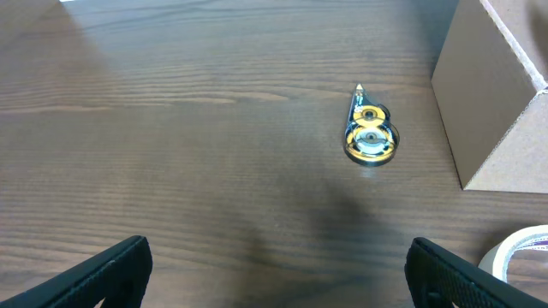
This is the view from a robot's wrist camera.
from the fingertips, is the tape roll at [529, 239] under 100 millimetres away No.
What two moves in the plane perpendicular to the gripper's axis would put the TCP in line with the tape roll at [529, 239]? 156 millimetres right, 49 millimetres down.
